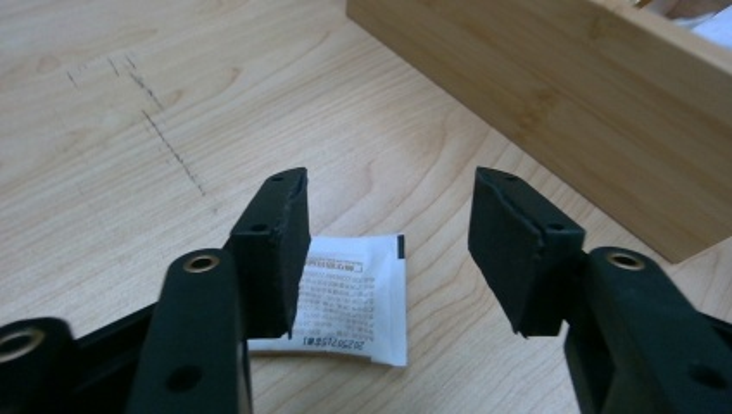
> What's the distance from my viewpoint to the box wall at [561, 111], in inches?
6.5 in
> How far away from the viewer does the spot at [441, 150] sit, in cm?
18.7 cm
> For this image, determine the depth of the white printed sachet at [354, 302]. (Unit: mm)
138 mm
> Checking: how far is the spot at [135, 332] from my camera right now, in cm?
6.8 cm
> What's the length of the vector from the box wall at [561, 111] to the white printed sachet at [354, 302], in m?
0.123 m
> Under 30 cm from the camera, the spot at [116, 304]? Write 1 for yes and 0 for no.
1
